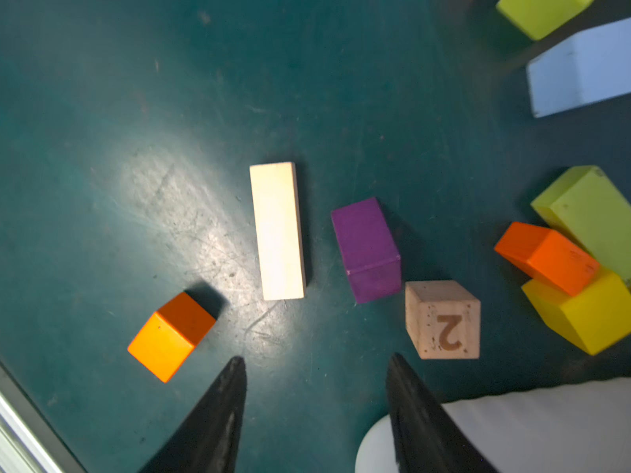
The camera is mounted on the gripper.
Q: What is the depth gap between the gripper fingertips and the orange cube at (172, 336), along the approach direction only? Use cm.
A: 4.3 cm.
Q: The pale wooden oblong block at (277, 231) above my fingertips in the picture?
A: Yes.
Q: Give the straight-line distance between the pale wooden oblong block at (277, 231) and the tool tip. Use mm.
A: 77 mm.
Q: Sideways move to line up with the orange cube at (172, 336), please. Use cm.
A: Left by 7.8 cm.
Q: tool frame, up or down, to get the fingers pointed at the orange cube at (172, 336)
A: Down.
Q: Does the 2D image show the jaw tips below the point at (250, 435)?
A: No.
